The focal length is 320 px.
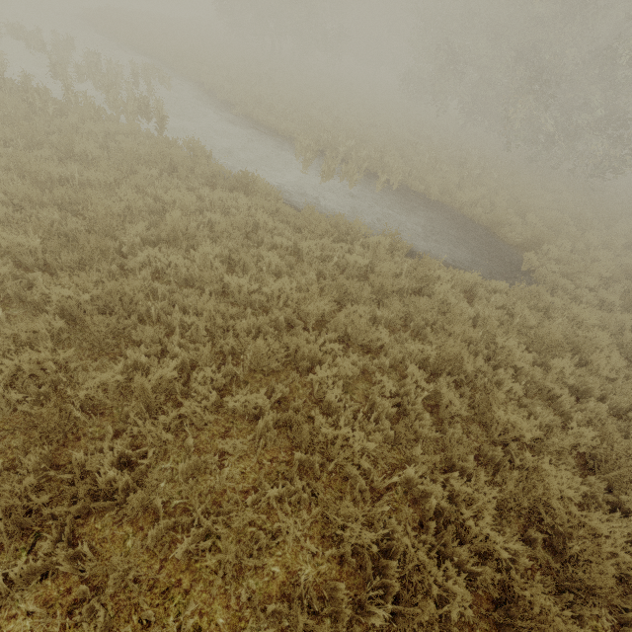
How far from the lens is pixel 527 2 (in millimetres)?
17438

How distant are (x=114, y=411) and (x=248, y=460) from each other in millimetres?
1740

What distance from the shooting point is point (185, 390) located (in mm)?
4133

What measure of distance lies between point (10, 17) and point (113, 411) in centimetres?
2911

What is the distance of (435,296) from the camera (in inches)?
265

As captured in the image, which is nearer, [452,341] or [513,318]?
[452,341]

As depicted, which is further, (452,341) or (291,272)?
(291,272)

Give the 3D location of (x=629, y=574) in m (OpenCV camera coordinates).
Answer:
(3.57, 2.94, 3.60)

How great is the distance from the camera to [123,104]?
10227 millimetres

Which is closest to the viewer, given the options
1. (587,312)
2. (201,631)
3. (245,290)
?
(201,631)

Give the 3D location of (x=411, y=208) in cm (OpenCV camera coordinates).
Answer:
(339, -381, 1123)

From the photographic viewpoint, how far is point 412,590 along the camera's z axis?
9.61ft

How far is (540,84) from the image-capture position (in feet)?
50.0

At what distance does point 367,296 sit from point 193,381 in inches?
141

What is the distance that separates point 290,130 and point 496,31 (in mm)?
15331

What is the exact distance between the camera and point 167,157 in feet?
27.0

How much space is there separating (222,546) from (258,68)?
90.8 feet

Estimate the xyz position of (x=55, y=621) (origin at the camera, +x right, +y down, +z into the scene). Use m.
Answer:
(-2.04, 2.40, 2.48)

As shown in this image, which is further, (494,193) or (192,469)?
(494,193)

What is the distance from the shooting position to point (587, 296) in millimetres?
8664

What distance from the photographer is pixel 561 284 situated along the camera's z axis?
882 centimetres

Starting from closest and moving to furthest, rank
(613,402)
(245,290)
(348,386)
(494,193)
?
(348,386) < (245,290) < (613,402) < (494,193)

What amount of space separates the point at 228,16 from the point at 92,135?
28.3m
